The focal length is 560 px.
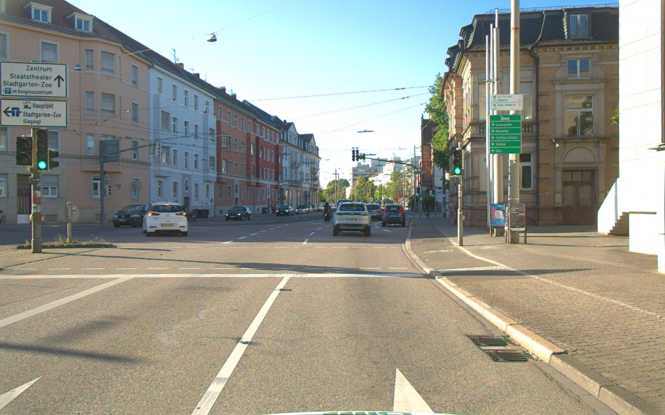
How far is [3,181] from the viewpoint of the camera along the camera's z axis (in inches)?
1678

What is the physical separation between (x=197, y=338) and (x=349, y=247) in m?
12.9

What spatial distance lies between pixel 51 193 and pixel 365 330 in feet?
147

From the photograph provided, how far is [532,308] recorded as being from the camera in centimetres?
781

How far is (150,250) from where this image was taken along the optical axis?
16645mm

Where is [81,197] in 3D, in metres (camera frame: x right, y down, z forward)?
(-21.45, -0.51, 46.79)

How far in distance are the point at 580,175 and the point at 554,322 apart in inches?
1111

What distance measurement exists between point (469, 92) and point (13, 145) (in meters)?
34.2

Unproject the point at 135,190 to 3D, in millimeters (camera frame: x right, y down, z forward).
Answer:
(-18730, -1198, 51709)

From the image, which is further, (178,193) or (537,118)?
(178,193)

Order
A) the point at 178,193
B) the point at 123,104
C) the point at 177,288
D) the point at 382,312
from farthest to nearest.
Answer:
the point at 178,193 > the point at 123,104 > the point at 177,288 > the point at 382,312

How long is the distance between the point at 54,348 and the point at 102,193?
1686 inches

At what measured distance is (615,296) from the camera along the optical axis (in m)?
8.35

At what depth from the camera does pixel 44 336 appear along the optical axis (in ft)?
20.5

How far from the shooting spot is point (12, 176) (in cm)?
4289

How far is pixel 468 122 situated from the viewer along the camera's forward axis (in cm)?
3508

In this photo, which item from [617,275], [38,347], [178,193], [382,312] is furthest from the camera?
[178,193]

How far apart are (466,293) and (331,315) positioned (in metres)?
2.77

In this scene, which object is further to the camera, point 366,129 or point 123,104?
point 366,129

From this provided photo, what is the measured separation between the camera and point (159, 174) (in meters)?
56.3

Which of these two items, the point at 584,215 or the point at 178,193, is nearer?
the point at 584,215

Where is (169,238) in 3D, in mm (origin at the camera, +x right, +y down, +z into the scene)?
(-6663, 1300, 22065)

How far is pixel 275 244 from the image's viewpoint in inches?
771
